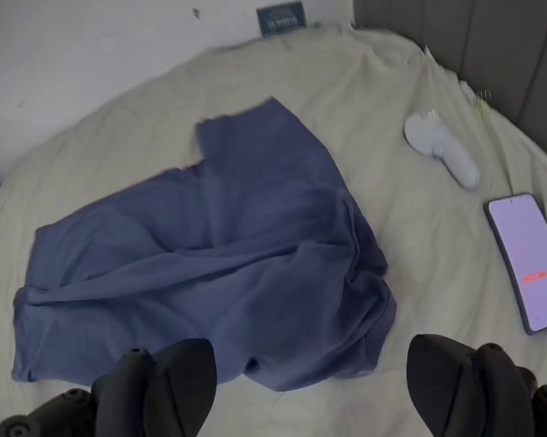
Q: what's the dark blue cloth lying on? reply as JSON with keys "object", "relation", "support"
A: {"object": "dark blue cloth", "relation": "on", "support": "pale sheet"}
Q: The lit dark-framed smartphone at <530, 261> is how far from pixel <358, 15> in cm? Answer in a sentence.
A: Taking depth into account, pixel <358, 15> and the lit dark-framed smartphone at <530, 261> are 91 cm apart.
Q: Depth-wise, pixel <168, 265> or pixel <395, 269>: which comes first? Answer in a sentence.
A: Of pixel <168, 265> and pixel <395, 269>, the camera is closer to pixel <395, 269>.
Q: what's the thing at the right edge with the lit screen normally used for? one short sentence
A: It's a phone, used for calls, messages and apps.
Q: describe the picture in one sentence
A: A crumpled dark blue garment lies on a pale sheet with a small white handheld object and a lit phone to its right, and black gripper parts show along the bottom edge.
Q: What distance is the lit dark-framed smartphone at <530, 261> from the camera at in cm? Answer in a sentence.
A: The distance from the camera to the lit dark-framed smartphone at <530, 261> comes out to 17 cm.
